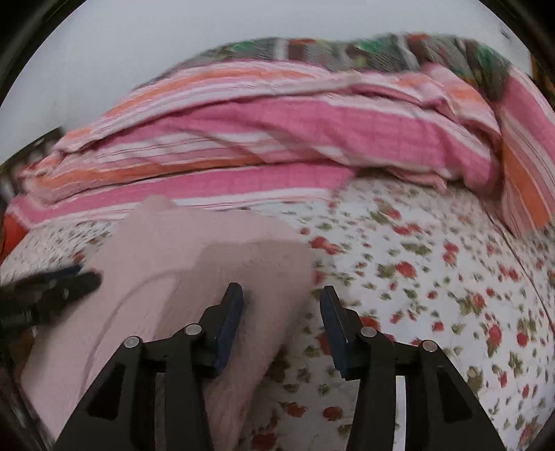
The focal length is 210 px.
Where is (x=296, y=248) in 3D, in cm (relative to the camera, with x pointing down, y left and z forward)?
(0.8, -1.0, 15.2)

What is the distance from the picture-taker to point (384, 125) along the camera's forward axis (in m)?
0.24

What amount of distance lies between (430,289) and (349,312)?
105 millimetres

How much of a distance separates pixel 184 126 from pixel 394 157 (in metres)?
0.32

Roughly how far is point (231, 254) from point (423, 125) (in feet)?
0.99

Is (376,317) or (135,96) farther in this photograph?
(135,96)

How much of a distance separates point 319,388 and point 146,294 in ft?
0.41

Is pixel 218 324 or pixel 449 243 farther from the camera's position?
pixel 449 243

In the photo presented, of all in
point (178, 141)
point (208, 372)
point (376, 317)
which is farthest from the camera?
point (178, 141)

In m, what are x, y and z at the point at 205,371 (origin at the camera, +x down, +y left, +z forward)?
(0.049, 0.028, 0.063)

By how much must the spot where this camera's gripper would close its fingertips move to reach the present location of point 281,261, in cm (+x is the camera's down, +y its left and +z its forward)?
(-2.0, 0.1, 1.2)

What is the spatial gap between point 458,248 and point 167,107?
1.457 ft

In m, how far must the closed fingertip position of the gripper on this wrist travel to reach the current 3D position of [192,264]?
0.07

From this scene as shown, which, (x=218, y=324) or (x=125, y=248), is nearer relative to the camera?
(x=218, y=324)

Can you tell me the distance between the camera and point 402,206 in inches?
9.77

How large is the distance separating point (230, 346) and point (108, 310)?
4.39 inches

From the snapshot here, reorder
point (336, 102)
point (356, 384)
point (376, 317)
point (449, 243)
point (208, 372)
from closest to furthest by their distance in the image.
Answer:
point (208, 372) → point (356, 384) → point (376, 317) → point (449, 243) → point (336, 102)

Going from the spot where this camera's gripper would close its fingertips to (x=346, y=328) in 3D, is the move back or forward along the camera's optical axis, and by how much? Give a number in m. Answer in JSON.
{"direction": "back", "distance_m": 0.050}

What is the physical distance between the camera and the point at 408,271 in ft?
0.53

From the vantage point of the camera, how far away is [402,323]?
12.2cm

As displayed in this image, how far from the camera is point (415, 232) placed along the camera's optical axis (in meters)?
0.20

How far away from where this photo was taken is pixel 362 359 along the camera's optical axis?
0.216 ft

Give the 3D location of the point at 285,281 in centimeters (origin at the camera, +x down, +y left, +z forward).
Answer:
(2.8, -0.3, 13.0)

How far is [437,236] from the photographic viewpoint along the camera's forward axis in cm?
19.3

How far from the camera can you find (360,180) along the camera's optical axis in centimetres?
31.4

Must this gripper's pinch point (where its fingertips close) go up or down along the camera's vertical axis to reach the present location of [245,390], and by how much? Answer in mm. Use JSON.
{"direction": "down", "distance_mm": 35}

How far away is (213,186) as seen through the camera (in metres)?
0.30
